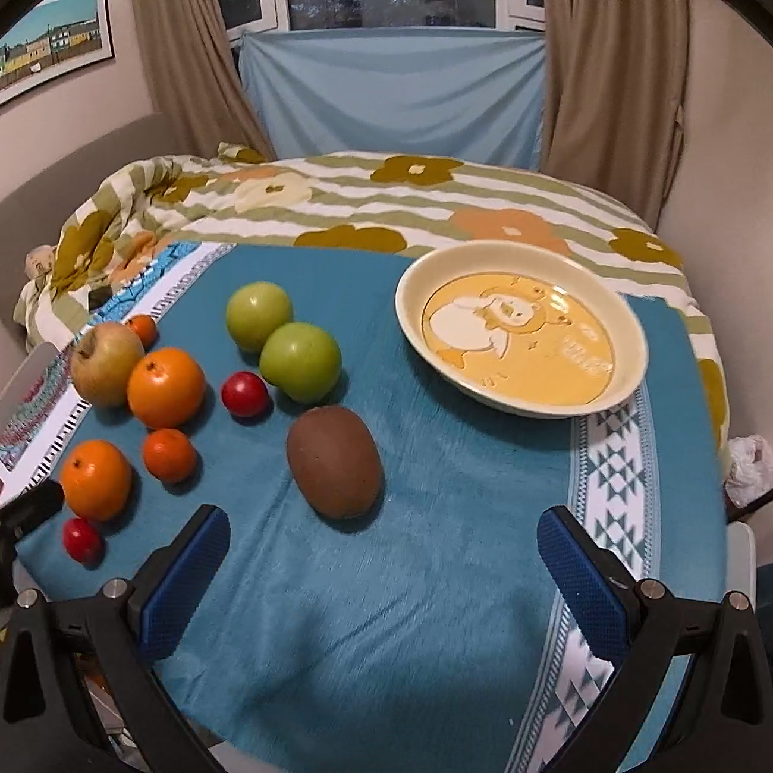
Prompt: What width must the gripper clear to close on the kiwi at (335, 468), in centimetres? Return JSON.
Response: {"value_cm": 4.8}

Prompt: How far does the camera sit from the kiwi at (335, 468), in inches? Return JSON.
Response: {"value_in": 7.2}

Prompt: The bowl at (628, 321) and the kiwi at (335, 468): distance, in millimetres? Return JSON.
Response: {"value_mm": 257}

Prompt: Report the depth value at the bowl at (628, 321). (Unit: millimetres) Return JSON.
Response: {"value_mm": 245}

